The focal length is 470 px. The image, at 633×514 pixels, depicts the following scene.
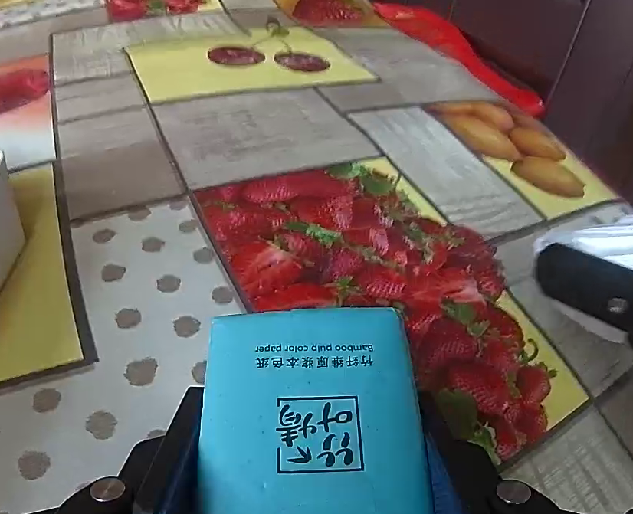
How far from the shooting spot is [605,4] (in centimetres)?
45.5

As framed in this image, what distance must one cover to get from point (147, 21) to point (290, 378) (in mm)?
361

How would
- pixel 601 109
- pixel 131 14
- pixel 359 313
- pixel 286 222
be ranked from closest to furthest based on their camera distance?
pixel 359 313 → pixel 286 222 → pixel 131 14 → pixel 601 109

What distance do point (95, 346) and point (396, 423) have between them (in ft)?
0.324

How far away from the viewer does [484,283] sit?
19.0 centimetres

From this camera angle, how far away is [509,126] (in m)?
0.301

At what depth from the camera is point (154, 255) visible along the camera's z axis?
0.559 ft

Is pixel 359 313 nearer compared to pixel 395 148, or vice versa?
pixel 359 313

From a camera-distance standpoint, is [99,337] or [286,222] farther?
[286,222]

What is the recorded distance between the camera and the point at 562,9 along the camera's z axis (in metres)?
0.520

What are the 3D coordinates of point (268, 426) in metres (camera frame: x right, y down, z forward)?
(-0.010, 0.035, 0.092)

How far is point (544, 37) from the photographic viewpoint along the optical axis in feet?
1.839

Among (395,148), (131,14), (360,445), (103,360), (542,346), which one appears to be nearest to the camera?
(360,445)

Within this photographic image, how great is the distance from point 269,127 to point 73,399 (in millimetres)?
173

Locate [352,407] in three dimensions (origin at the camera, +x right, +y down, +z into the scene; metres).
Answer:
(0.008, 0.032, 0.096)

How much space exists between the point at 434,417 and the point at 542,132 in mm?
284

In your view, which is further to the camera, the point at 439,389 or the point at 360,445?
the point at 439,389

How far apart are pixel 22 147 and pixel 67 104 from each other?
0.047 m

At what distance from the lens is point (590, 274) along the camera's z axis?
5.23 inches

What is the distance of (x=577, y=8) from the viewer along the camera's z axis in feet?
1.633

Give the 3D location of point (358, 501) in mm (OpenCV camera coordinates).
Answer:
(8, 47, 81)

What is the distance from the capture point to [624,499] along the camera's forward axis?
126mm
